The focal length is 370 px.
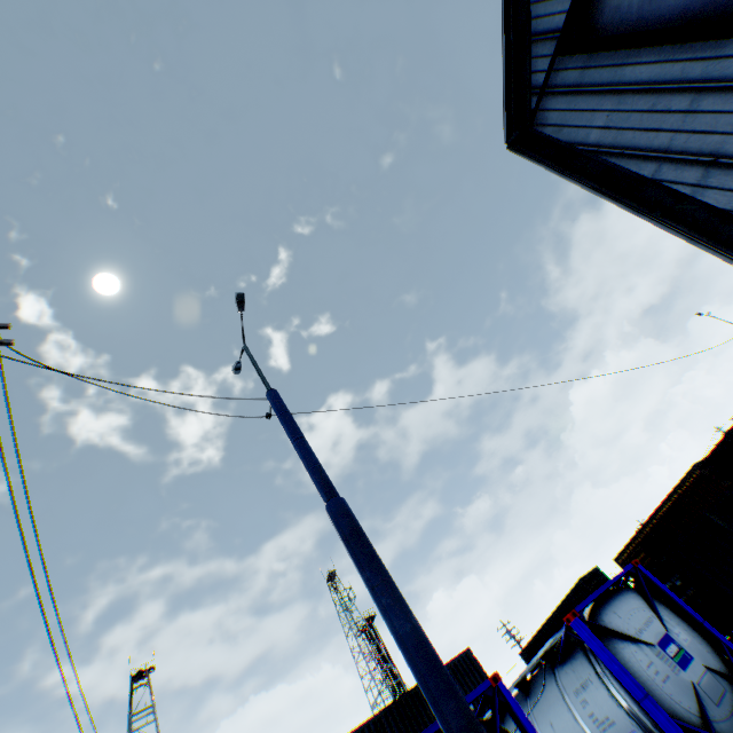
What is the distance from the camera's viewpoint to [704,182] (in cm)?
771

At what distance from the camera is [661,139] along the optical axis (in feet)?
27.1

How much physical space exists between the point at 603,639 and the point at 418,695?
1480 centimetres

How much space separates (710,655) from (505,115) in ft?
46.3

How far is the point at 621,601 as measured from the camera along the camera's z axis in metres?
8.06

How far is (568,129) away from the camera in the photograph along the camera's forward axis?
9.90m

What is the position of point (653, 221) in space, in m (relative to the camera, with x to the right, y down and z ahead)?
(6.43, -3.25, 8.21)

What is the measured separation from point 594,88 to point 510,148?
2.31 metres

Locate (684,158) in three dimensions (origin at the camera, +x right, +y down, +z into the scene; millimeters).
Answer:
(6897, -4511, 7953)

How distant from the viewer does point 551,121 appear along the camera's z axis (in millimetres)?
10266

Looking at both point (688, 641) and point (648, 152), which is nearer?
point (688, 641)

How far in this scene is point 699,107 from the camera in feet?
25.2

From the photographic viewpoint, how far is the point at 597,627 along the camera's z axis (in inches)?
291

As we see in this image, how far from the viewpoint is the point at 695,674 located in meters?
6.89

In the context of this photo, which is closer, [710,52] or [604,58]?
[710,52]

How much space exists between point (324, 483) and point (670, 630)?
27.0 feet

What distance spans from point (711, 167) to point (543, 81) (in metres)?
5.18

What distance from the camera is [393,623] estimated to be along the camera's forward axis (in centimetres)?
372

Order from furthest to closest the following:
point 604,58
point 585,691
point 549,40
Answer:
point 549,40 → point 604,58 → point 585,691

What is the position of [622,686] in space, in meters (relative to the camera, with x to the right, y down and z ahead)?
(4.69, 5.87, 6.72)

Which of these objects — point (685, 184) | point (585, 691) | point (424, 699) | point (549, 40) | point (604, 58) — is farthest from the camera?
point (424, 699)

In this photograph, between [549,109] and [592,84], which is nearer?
[592,84]

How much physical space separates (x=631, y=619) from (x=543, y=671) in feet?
8.15
